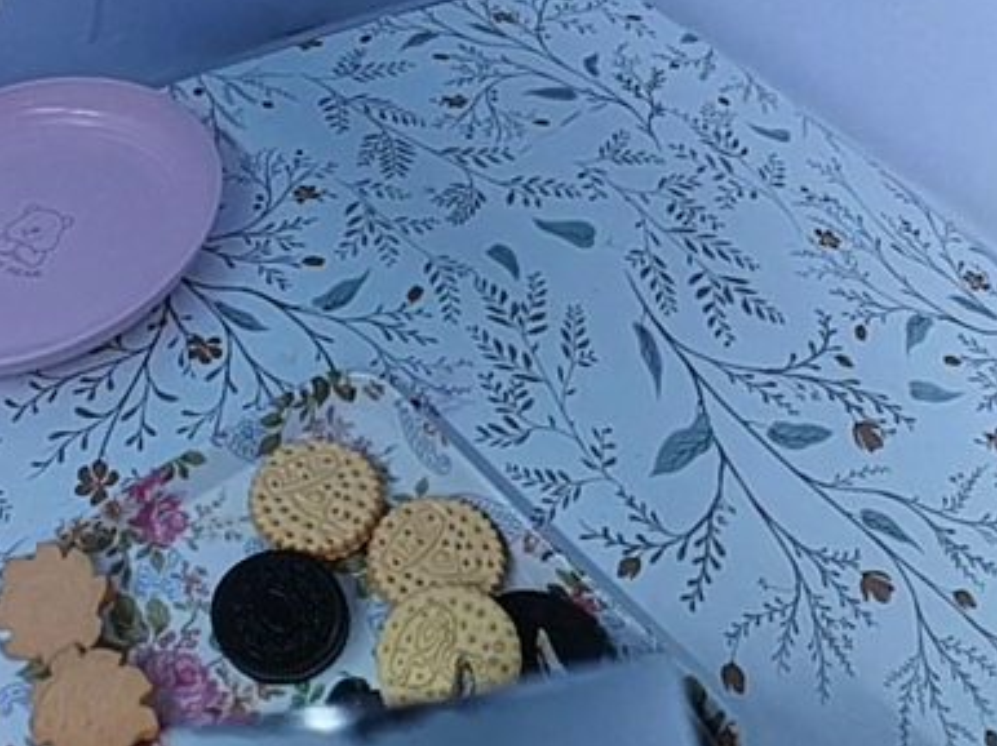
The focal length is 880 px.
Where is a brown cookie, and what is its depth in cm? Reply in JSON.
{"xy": [91, 716], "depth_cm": 22.9}
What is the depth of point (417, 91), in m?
0.50
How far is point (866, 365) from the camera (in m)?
0.39
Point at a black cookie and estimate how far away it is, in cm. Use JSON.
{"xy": [280, 620], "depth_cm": 26.4}
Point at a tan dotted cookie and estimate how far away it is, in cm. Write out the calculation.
Location: (430, 543)
Opposite edges: (367, 555), (501, 541)
Apparent size = √((501 − 367)² + (555 − 541)²) = 135 px
True size ≈ 4.6 cm
Distance from the camera = focal length × true size ÷ apparent size = 880 × 4.6 ÷ 135 = 30.0 cm
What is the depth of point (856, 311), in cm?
41.3
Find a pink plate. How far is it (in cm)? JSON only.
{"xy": [40, 212], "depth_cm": 39.5}
